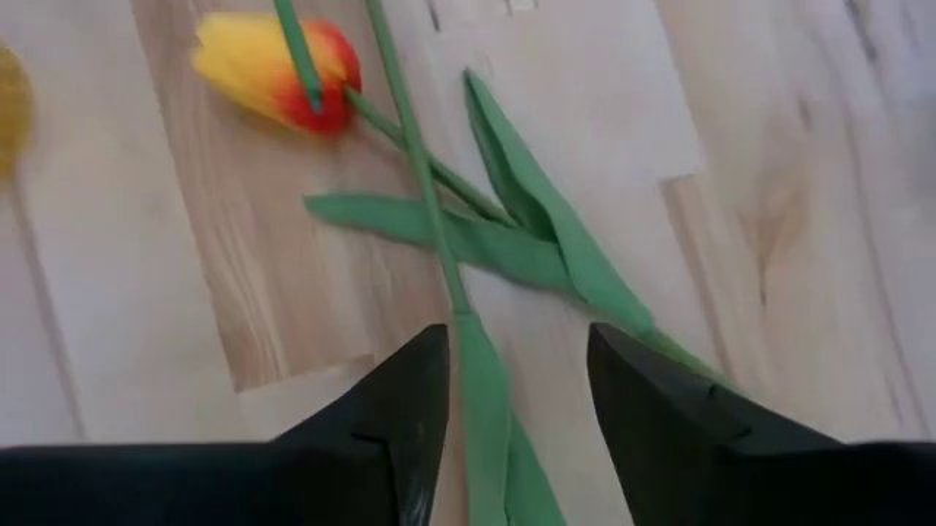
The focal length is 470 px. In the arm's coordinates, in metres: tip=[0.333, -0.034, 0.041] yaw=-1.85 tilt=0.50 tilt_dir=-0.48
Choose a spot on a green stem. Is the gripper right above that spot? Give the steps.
Green stem: at (481, 383)
Going straight down, the gripper lands at: (492, 339)
Gap right in the image ≈ -0.003 m
Gap up in the image ≈ -0.013 m
Image right, in the arm's axes = (cos(yaw), sin(yaw)) = (cos(-1.85), sin(-1.85)) = (-0.276, -0.961)
Image up, in the arm's axes = (-sin(yaw), cos(yaw)) = (0.961, -0.276)
Move = gap right · image right + gap up · image up = -0.003 · (-0.276, -0.961) + (-0.013) · (0.961, -0.276) = (-0.012, 0.006) m
Goal = tip + move = (0.333, -0.034) + (-0.012, 0.006) = (0.321, -0.028) m
Length of the move = √((-0.012)² + 0.006²) = 0.013 m
Lined up (within 0.02 m)? 0.013 < 0.02, so yes
